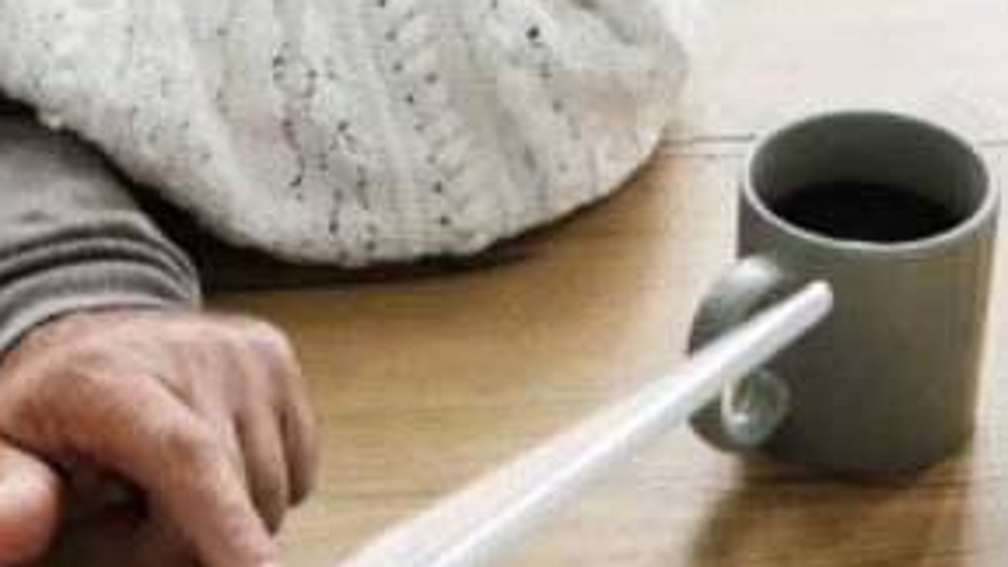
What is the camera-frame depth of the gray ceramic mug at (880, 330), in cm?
117.1
